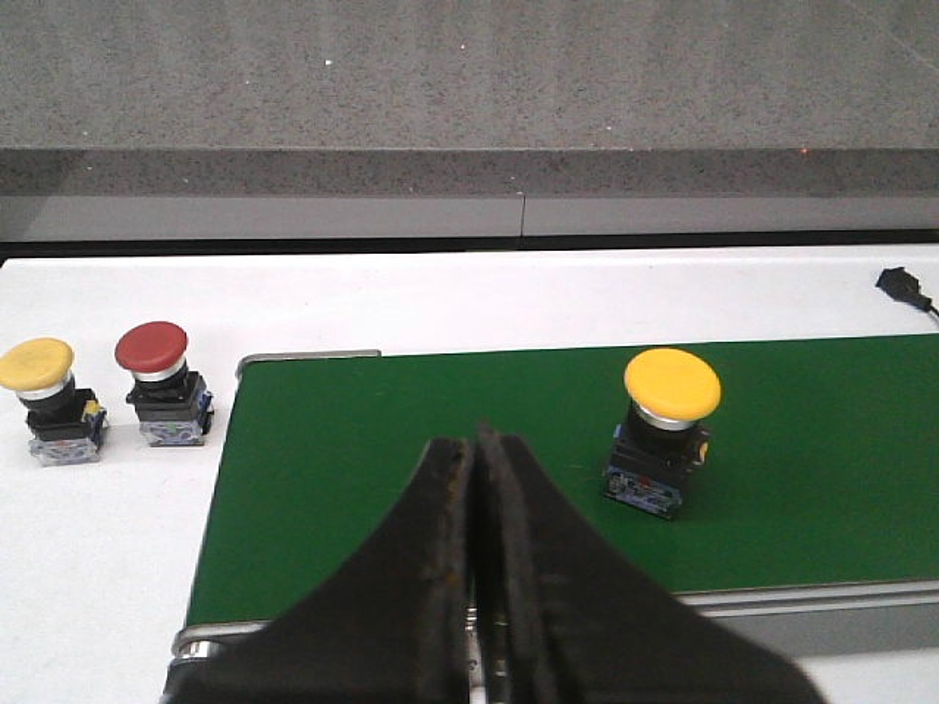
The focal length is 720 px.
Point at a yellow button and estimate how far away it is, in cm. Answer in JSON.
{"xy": [669, 382], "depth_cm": 30.3}
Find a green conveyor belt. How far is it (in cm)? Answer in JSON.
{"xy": [816, 490], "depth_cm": 34.5}
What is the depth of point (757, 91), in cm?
60.9
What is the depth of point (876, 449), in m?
0.364
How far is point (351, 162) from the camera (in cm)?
53.4
